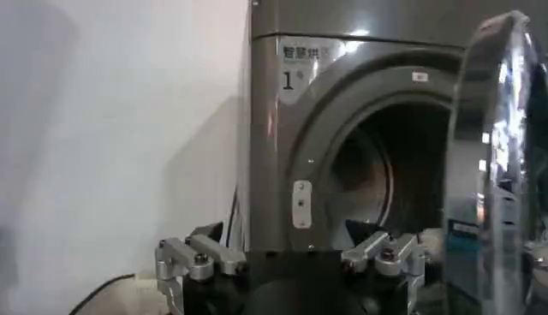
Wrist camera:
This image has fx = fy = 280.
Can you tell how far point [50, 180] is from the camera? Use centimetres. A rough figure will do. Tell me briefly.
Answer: Point [50, 180] lies at roughly 103 centimetres from the camera.
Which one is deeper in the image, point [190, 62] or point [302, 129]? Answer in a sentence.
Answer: Out of point [302, 129] and point [190, 62], the one further from the camera is point [190, 62].
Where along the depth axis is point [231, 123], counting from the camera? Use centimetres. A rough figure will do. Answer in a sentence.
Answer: From the look of it, point [231, 123] is 118 centimetres from the camera.
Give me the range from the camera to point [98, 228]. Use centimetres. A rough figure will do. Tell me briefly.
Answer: Looking through the camera, point [98, 228] is about 105 centimetres away.
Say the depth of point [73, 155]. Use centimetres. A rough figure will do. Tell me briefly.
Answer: The depth of point [73, 155] is 105 centimetres.
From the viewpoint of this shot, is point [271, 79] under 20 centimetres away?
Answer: no
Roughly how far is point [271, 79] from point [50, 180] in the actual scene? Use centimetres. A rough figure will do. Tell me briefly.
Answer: The Euclidean distance from point [271, 79] to point [50, 180] measures 100 centimetres.
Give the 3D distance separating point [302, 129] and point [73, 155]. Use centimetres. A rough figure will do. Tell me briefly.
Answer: Between point [302, 129] and point [73, 155], the distance is 97 centimetres.
